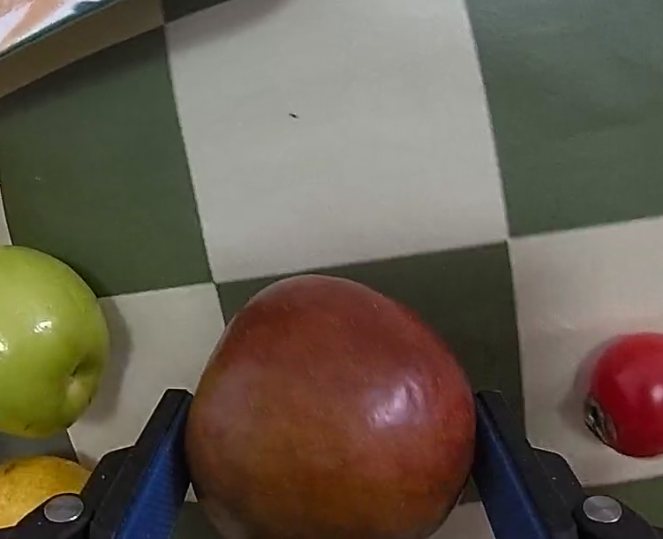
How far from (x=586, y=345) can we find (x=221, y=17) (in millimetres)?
129

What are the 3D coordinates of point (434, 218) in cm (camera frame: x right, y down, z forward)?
(2.5, -1.2, 13.2)

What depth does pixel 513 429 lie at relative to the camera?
0.10 meters

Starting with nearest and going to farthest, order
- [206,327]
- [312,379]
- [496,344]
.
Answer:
[312,379]
[496,344]
[206,327]

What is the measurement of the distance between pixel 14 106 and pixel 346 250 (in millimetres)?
124

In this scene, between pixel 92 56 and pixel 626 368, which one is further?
pixel 92 56

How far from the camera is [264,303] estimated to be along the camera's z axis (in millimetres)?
108

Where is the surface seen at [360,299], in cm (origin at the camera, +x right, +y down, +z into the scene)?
(0.6, 0.6, 10.6)

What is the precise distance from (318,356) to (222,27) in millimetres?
93

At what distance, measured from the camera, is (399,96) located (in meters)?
0.13

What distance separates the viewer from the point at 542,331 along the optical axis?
0.431 ft

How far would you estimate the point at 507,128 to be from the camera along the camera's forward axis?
0.12m

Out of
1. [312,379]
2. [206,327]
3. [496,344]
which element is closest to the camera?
[312,379]

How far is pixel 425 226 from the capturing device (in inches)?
5.24

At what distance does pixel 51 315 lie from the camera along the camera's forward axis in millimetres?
131

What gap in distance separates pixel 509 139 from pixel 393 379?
0.218 ft

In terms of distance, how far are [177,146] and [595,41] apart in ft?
0.37

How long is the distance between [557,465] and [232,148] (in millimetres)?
109

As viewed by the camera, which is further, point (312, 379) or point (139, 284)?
point (139, 284)

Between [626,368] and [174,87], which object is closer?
[626,368]

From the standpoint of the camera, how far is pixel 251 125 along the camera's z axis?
13.8 centimetres

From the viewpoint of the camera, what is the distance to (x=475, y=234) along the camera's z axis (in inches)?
5.14

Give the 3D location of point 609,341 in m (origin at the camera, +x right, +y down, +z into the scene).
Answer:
(0.072, 0.019, 0.127)
